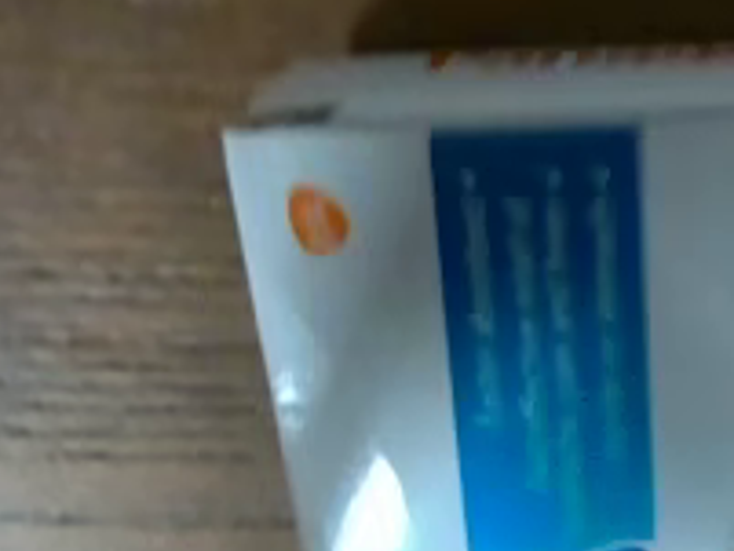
Tell me the distance between the camera and pixel 122,184. Report lengths in inches.
~4.7 in

How far away from the viewer does pixel 655,290 sit? Report lengths in inches.
~3.2 in

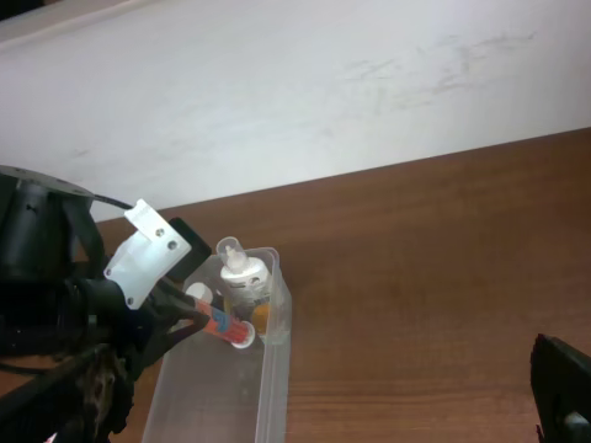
Tell me the distance between the camera and pixel 145,91. Report lengths in inches.
~25.1 in

How far away from the viewer does pixel 213,202 sit? Report lengths in inches.
~31.7 in

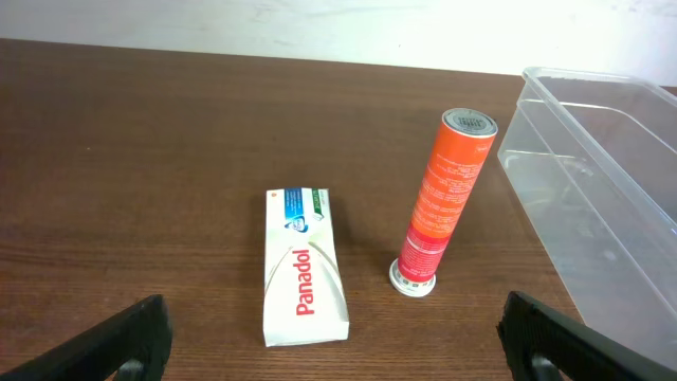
Tell me the distance between the camera and pixel 358,165. Report lengths in inches.
~14.3 in

How far away from the viewer does pixel 323,71 sit? Report lengths in inches.
~21.0 in

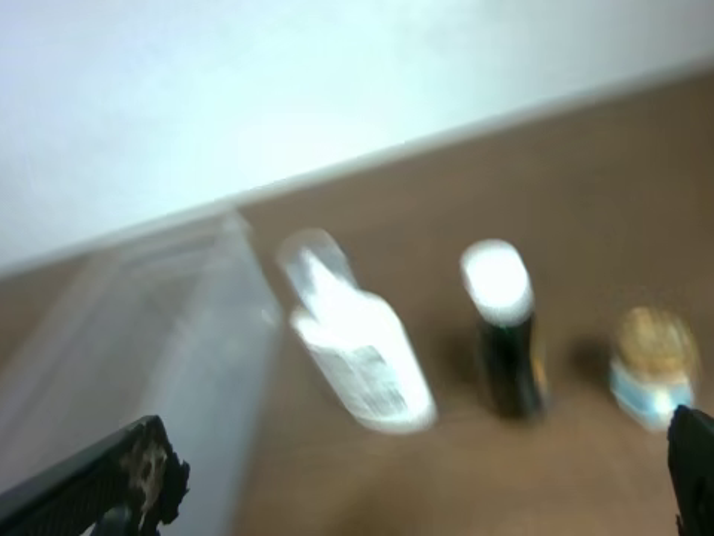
Tell me the distance between the camera and pixel 150,477. Report lengths in inches.
~3.3 in

How far away from the viewer does pixel 686,152 sit? Report lengths in inches.
~17.6 in

